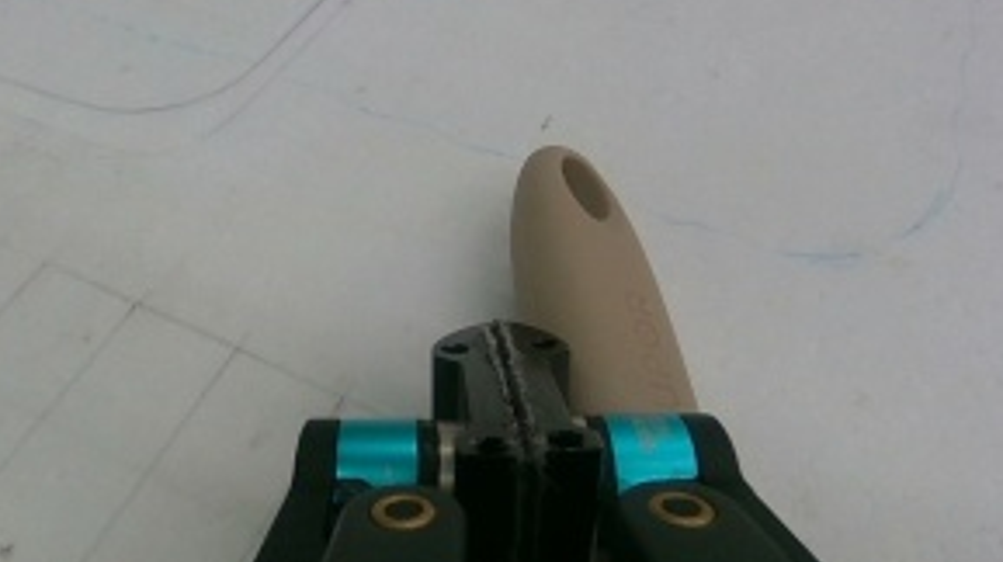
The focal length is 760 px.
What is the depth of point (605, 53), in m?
0.161
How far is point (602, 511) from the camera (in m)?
0.073
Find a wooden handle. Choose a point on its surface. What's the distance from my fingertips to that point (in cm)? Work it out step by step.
Where the fingertips would meet: pixel (475, 407), depth ≈ 11.2 cm
Wooden handle: pixel (588, 289), depth ≈ 9.4 cm
Ahead = object depth - fingertip depth = 9.4 - 11.2 = -1.8 cm
Right of the fingertips ≈ 1.3 cm
Down from the fingertips ≈ -1.6 cm
Distance = √(ahead² + right² + down²) = √((-1.8)² + 1.3² + (-1.6)²) = 2.7 cm
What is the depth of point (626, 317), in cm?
9.3
